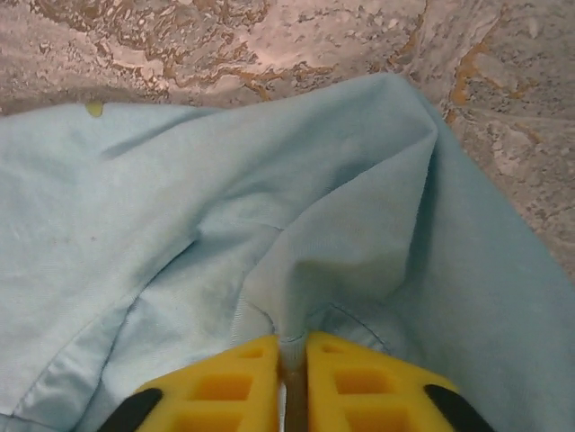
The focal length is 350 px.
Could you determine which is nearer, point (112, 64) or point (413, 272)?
point (413, 272)

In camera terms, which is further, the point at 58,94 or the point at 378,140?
the point at 58,94

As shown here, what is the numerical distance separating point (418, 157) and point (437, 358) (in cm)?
5.5

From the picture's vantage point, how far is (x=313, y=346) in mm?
81

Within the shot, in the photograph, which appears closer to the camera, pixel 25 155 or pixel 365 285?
pixel 365 285

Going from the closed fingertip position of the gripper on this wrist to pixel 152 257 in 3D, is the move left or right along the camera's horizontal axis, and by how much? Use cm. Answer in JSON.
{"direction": "left", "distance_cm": 4.3}

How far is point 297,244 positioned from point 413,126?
0.142 ft

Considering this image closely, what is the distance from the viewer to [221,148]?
101 mm

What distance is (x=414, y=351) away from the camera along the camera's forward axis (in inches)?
3.98

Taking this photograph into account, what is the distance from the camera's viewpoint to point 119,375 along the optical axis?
0.124 meters

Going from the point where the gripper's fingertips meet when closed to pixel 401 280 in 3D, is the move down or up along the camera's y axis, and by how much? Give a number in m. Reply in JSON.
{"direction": "up", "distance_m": 0.018}

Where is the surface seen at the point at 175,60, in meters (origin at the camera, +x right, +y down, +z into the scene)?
(-0.040, -0.055, 0.122)

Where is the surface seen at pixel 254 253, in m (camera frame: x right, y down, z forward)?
(-0.010, 0.011, 0.105)

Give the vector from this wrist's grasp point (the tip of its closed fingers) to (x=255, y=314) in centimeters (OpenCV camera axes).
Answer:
(-1.0, -0.8, 0.4)

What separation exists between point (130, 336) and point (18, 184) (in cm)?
6.8

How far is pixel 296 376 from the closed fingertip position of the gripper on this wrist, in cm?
1.5

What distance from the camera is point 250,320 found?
9.8 cm

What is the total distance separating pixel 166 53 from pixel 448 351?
0.428ft

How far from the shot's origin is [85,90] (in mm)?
131

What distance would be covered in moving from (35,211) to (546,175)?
167 millimetres

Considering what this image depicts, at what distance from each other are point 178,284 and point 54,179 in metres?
0.061

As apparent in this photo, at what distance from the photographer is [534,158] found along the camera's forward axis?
99mm

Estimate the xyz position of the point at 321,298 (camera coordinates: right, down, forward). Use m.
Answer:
(0.009, 0.022, 0.096)

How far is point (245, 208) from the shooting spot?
104 millimetres

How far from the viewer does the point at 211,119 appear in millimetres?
104
